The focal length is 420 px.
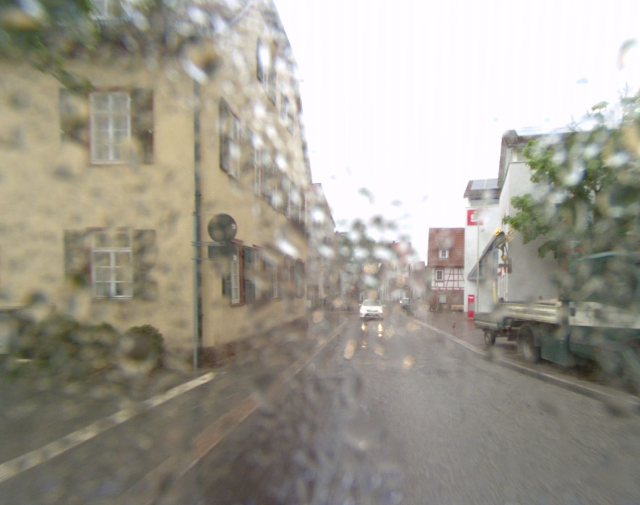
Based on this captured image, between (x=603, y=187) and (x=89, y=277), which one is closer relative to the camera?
(x=89, y=277)

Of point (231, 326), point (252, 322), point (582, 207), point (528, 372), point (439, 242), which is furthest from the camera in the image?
point (439, 242)

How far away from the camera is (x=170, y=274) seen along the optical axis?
9.32m

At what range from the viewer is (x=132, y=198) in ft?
31.3

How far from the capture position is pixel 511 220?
19.6 meters

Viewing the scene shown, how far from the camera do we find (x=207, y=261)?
9053 mm

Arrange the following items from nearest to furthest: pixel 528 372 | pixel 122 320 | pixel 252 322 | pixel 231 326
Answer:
1. pixel 528 372
2. pixel 122 320
3. pixel 231 326
4. pixel 252 322

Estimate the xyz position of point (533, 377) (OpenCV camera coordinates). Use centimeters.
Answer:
(437, 255, 794)

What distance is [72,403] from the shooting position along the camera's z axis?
22.1 ft

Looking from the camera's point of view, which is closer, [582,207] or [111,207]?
[111,207]

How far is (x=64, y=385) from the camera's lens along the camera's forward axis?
25.5ft

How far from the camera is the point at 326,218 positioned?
58346 mm

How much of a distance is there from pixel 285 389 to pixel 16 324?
474cm

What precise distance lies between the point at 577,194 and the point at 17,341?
1794cm

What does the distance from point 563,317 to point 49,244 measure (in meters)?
10.7

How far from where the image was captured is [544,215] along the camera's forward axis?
16.6 metres

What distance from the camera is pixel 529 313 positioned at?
8.74 meters

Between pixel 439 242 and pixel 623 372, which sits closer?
pixel 623 372

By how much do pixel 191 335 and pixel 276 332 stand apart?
19.4 feet

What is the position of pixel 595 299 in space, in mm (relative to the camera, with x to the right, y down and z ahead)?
(4606, 770, 6510)

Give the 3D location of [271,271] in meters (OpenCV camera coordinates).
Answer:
(-1.45, 0.67, 13.87)

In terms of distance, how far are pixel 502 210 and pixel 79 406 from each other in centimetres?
2600

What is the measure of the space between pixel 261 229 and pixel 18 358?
678cm
